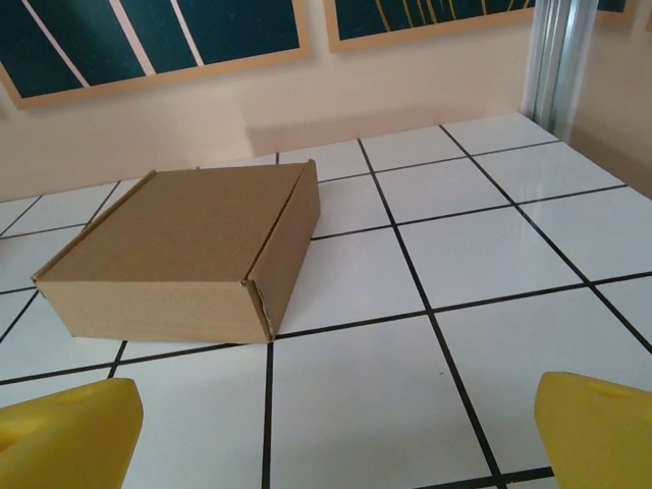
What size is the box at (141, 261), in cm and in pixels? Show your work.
Real size ≈ 17.5 cm
Edges: (40, 270), (305, 249)
Apparent size = √((305 - 40)² + (270 - 249)²) = 266 px
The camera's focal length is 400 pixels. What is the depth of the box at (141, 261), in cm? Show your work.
Depth = focal length × real size / apparent size = 400 × 17.5 / 266 = 26.3 cm
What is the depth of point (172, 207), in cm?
30.5
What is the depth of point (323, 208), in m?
0.369
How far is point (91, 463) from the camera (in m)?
0.077
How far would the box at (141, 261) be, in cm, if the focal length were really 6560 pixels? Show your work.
Depth = focal length × real size / apparent size = 6560 × 17.5 / 266 = 431.6 cm
